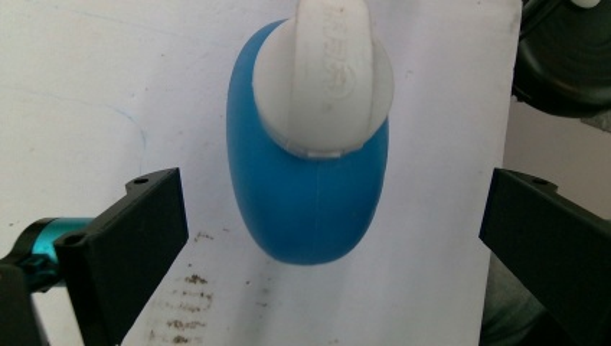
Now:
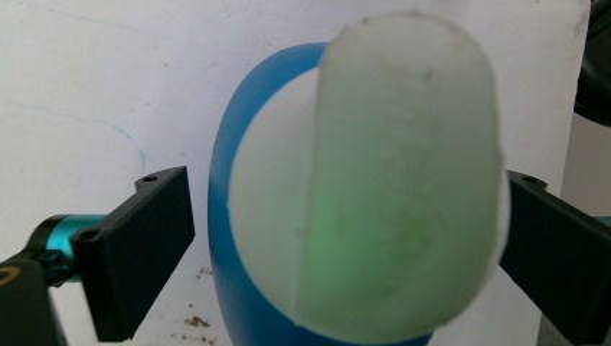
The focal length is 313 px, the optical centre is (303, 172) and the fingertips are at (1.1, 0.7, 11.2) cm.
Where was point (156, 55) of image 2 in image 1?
[153, 46]
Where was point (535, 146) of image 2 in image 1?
[481, 122]
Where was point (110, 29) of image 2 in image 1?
[110, 24]
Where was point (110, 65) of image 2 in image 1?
[111, 55]
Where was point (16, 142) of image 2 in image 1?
[26, 124]
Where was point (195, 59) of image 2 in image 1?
[188, 50]
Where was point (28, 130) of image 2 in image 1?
[37, 114]
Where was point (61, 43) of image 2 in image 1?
[66, 36]
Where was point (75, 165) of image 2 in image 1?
[82, 144]
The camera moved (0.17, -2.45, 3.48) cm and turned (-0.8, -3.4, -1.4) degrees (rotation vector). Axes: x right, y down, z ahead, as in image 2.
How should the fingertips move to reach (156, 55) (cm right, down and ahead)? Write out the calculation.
Same point in image 1: (153, 46)
Lens distortion: small
With the camera's turn undone = (153, 46) rotated by (0.8, 3.4, 1.4) degrees = (178, 41)
Parallax in x = 178 - 156 = 22 px
Pixels from centre = 178 - 303 = -125 px
Depth = (focal length * move right - pixels from centre * move ahead) / parallax = (313 * 0.17 - (-125) * 3.48) / 22 = (53.21 - (-435)) / 22 = 488.21 / 22 = 22.2 cm
Right of the camera ≈ -10.6 cm
Down from the camera ≈ -8.4 cm
From the fingertips = (right, down, depth) - fingertips = (-10.6, -8.4, 22.2) - (1.1, 0.7, 11.2) = (-11.7, -9.1, 11.0) cm
Between the fingers? no
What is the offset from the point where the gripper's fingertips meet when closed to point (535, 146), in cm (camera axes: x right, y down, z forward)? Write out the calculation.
Same point in image 1: (481, 122)
Lens distortion: small
With the camera's turn undone = (481, 122) rotated by (0.8, 3.4, 1.4) degrees = (508, 120)
Parallax in x = 508 - 535 = -27 px
Pixels from centre = 508 - 303 = 205 px
Depth = (focal length * move right - pixels from centre * move ahead) / parallax = (313 * 0.17 - 205 * 3.48) / (-27) = (53.21 - 713.4) / (-27) = -660.19 / (-27) = 24.5 cm
Right of the camera ≈ 18.4 cm
Down from the camera ≈ -2.0 cm
From the fingertips = (right, down, depth) - fingertips = (18.4, -2.0, 24.5) - (1.1, 0.7, 11.2) = (17.3, -2.7, 13.3) cm
Between the fingers? no
